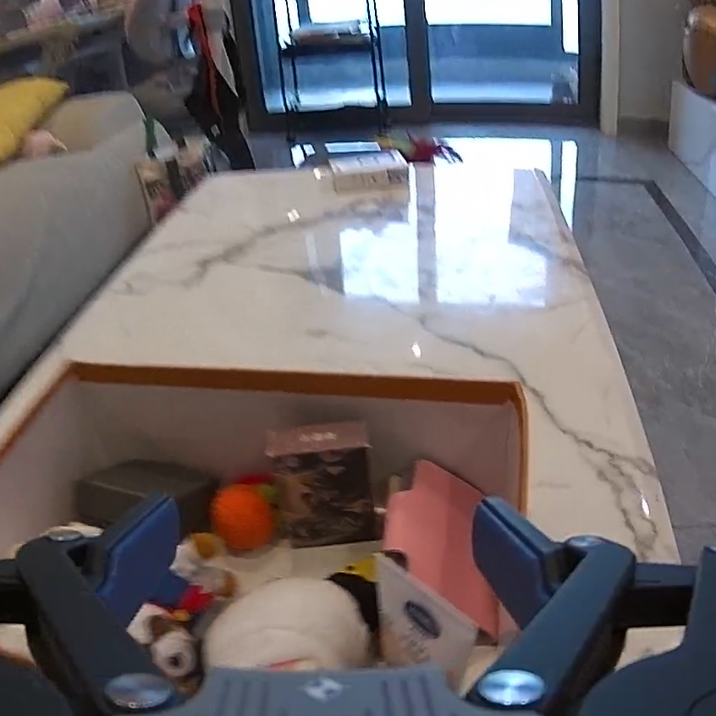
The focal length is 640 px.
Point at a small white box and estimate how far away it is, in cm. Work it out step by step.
Position in the image: (372, 169)
Endpoints: (332, 175), (408, 167)
Apparent size = √((408 − 332)² + (175 − 167)²) = 76 px
Actual size ≈ 11.8 cm
Depth = focal length × actual size / apparent size = 640 × 11.8 / 76 = 99.4 cm
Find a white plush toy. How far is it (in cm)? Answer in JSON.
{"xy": [297, 624], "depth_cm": 28.4}
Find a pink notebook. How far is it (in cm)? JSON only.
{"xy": [429, 520], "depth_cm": 35.1}
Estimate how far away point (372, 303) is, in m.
0.665
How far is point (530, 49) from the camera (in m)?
2.623
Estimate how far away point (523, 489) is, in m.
0.286
